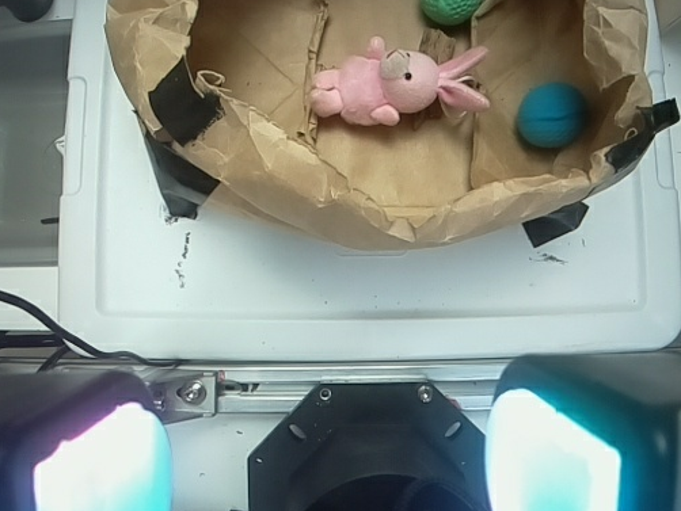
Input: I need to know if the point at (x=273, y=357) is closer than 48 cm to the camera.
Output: Yes
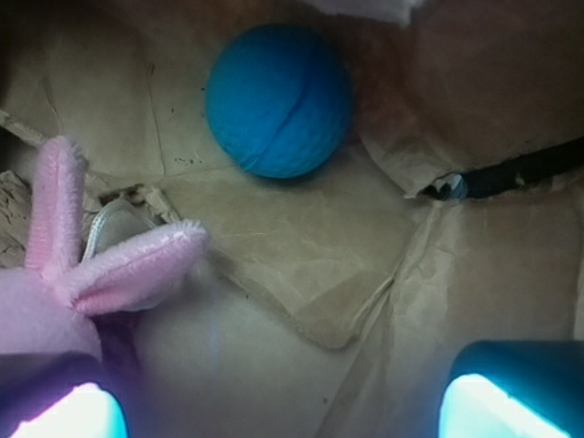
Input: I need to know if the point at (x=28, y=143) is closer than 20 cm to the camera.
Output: Yes
